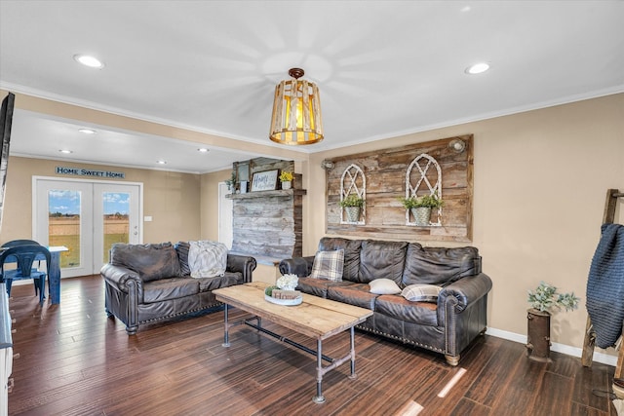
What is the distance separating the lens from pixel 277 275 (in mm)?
5051

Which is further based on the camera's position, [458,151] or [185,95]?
[458,151]

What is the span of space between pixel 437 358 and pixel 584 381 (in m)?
1.11

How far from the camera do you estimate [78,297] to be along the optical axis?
4910 mm

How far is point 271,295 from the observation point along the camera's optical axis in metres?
2.82

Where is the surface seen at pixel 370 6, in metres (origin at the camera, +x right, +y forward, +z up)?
(0.32, 1.68, 1.11)

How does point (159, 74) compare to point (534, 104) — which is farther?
point (534, 104)

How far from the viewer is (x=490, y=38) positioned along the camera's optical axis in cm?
198

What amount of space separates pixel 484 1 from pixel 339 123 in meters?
2.25

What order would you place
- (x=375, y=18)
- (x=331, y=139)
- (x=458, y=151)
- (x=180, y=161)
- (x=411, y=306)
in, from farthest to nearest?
1. (x=180, y=161)
2. (x=331, y=139)
3. (x=458, y=151)
4. (x=411, y=306)
5. (x=375, y=18)

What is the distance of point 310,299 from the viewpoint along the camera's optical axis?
9.61 ft

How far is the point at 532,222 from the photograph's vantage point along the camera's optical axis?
3.16m

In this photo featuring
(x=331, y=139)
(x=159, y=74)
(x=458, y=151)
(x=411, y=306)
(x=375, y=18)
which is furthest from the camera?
(x=331, y=139)

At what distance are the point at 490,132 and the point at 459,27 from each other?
6.39ft

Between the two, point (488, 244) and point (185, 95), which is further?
point (488, 244)

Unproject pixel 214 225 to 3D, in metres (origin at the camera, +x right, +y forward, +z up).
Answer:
(-2.50, 7.81, -0.45)

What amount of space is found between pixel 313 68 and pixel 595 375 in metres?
3.44

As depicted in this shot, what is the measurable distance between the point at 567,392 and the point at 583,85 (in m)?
2.55

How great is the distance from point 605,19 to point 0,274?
17.6ft

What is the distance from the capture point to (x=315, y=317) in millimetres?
2432

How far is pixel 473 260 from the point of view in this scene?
10.9 ft

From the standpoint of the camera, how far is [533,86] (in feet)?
8.89

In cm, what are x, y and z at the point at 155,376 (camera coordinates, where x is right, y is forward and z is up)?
(-130, 254, -140)
